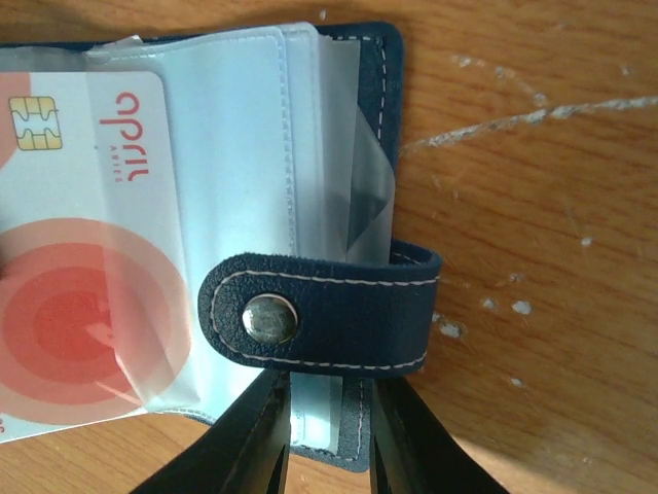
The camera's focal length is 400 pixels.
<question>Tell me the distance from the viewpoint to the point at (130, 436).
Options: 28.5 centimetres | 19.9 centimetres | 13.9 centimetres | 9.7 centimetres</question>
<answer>13.9 centimetres</answer>
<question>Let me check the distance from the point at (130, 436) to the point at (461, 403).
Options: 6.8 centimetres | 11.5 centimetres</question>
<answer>11.5 centimetres</answer>
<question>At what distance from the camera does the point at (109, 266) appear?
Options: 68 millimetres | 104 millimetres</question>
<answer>104 millimetres</answer>
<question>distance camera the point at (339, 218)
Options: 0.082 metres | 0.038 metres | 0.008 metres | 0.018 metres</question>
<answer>0.082 metres</answer>
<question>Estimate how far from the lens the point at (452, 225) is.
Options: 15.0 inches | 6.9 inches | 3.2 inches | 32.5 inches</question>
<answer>3.2 inches</answer>
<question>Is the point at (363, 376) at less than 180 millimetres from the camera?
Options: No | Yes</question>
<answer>Yes</answer>
